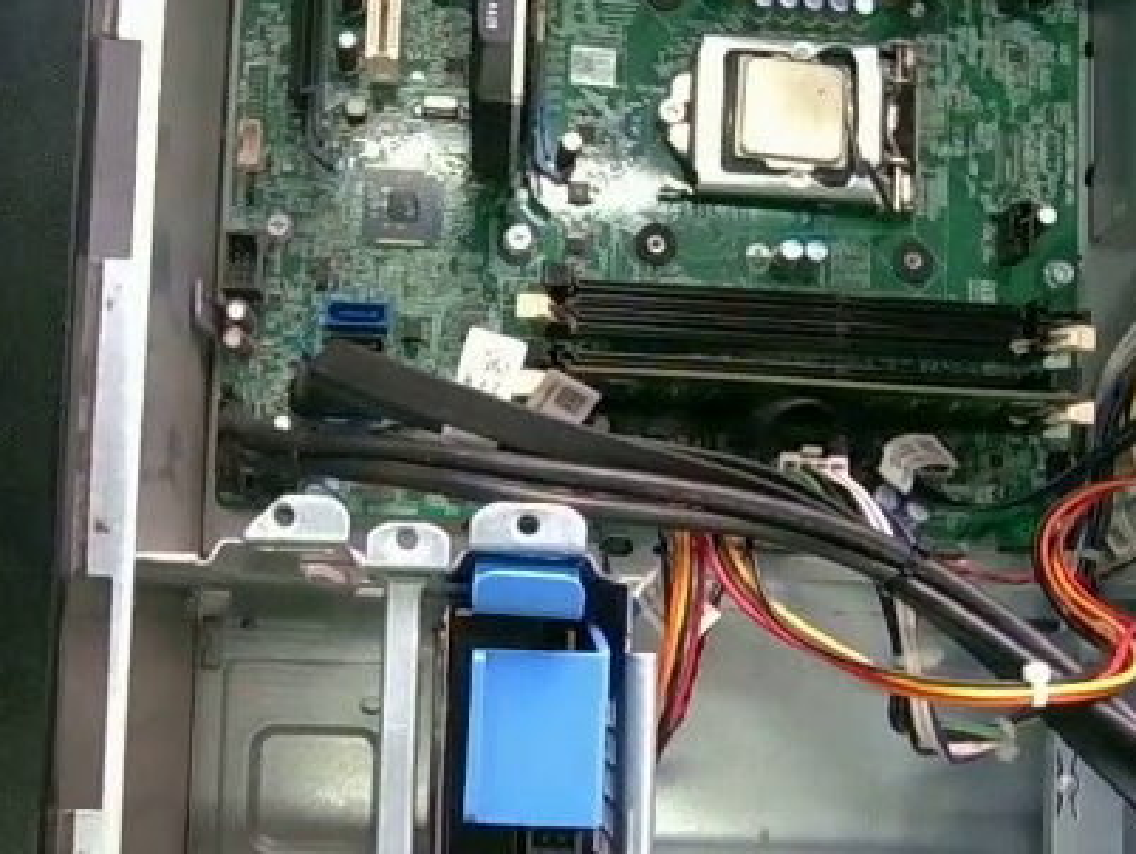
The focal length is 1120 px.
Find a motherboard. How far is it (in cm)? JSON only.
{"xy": [710, 156], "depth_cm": 31.2}
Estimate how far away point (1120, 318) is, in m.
0.332
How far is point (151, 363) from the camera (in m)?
0.230
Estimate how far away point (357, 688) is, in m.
0.316
